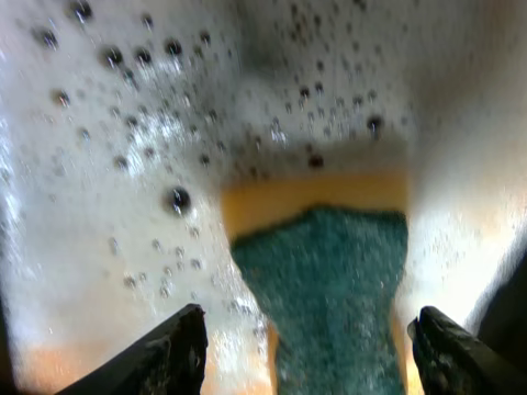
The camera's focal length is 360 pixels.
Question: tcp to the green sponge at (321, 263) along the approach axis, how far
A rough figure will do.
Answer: 2 cm

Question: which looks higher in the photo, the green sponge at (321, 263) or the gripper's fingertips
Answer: the green sponge at (321, 263)

